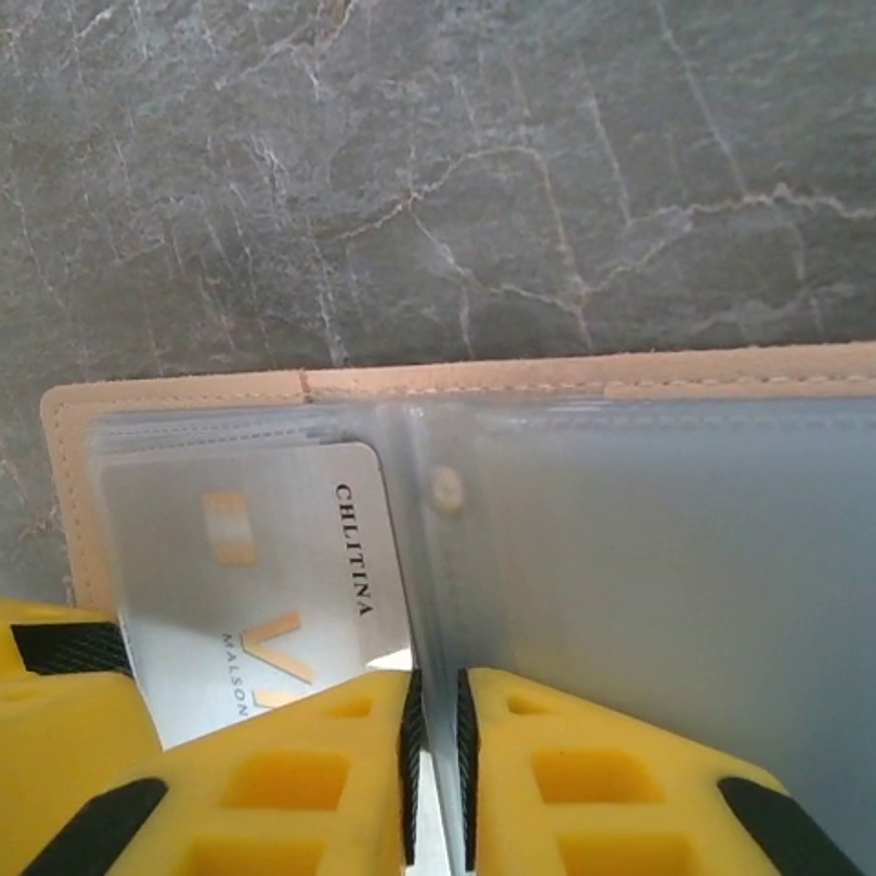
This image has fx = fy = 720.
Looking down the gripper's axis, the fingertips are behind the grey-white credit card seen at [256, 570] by 1.4 cm.
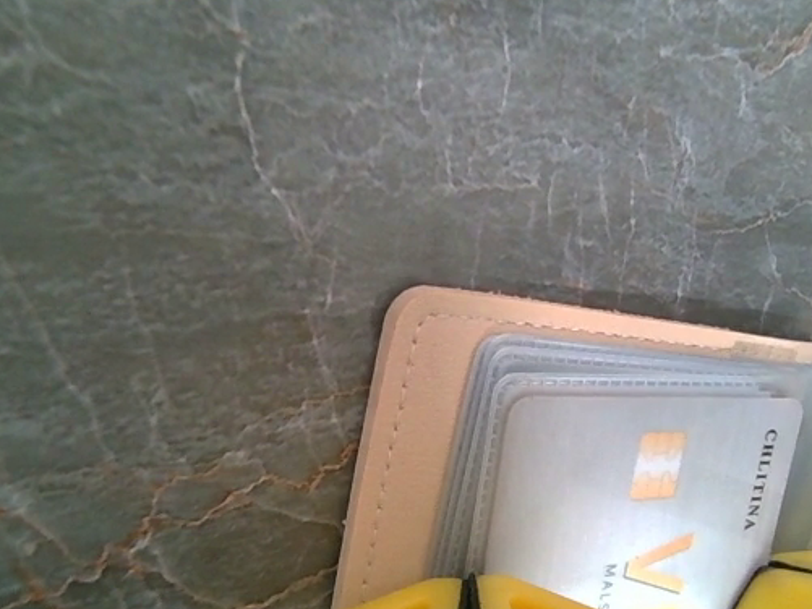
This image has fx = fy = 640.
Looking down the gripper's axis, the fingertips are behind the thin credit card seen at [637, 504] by 1.1 cm.
